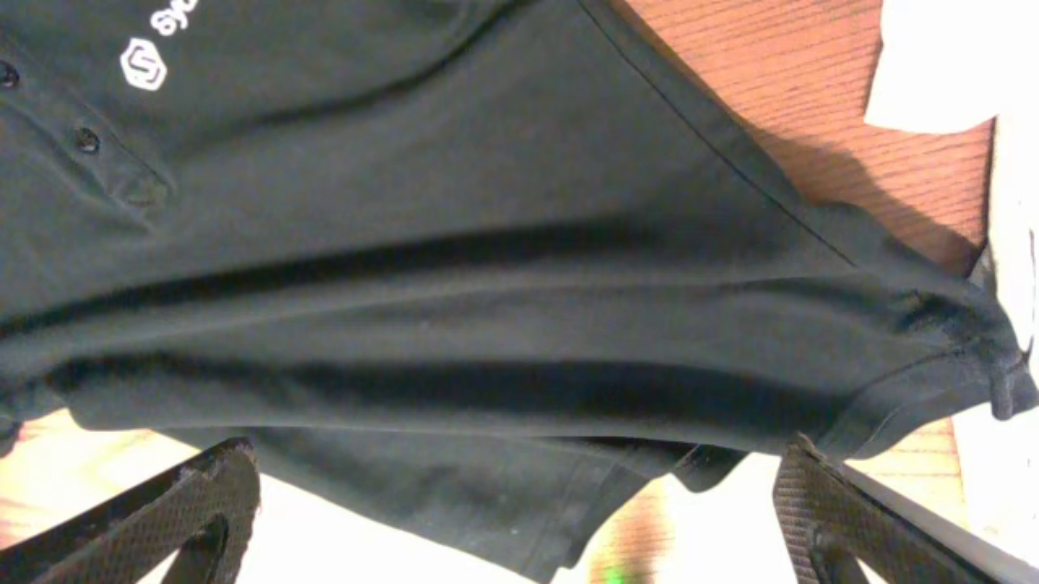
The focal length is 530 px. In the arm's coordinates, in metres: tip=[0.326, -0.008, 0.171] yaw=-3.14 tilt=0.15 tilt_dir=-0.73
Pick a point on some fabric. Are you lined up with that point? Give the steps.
Fabric: at (486, 244)
Spot straight below the gripper: (556, 242)
Error right in the picture ≈ -0.036 m
Error up in the picture ≈ -0.002 m
Picture right, in the arm's axes = (cos(yaw), sin(yaw)) = (cos(-3.14), sin(-3.14)) = (-1.000, -0.002)
Picture up, in the arm's axes = (-sin(yaw), cos(yaw)) = (0.002, -1.000)
Move = error right × picture right + error up × picture up = -0.036 × (-1.000, -0.002) + (-0.002) × (0.002, -1.000) = (0.036, 0.002) m
New position = tip + move = (0.326, -0.008) + (0.036, 0.002) = (0.362, -0.006) m
Distance to move = √(0.036² + 0.002²) = 0.036 m
Lined up (within 0.02 m)? 0.036 ≥ 0.02, so no
